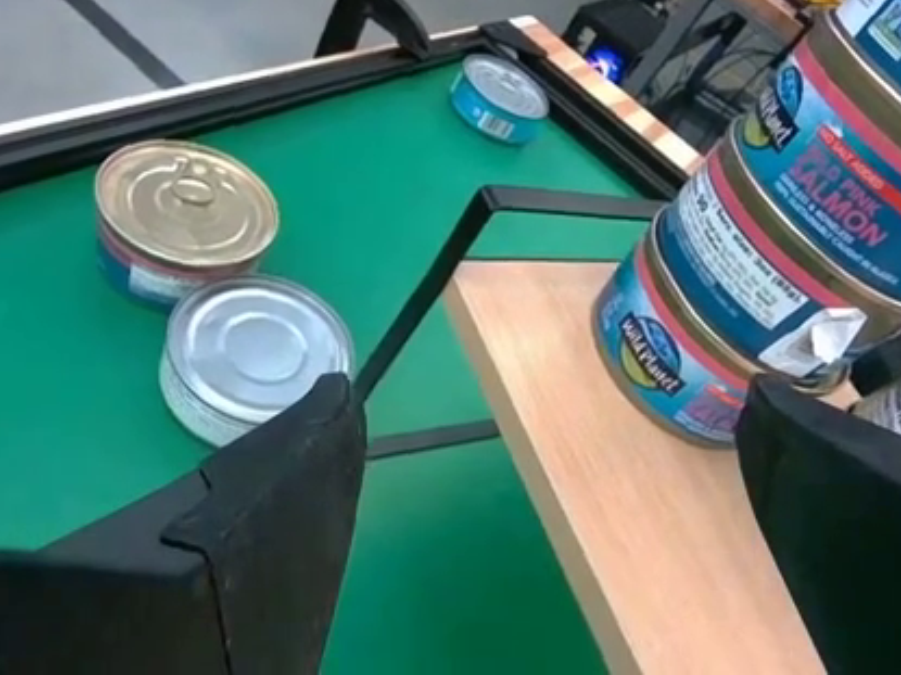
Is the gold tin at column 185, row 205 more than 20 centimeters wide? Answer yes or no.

No.

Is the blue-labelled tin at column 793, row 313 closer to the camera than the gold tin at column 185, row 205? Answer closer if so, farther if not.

closer

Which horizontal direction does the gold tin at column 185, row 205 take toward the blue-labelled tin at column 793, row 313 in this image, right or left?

right

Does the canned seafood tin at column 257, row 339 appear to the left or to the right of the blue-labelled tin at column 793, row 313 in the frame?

left

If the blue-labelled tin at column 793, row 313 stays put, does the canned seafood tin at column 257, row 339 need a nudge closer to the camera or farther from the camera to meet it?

closer

